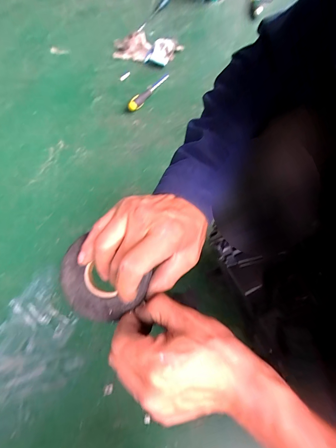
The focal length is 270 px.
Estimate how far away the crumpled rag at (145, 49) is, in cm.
91.6
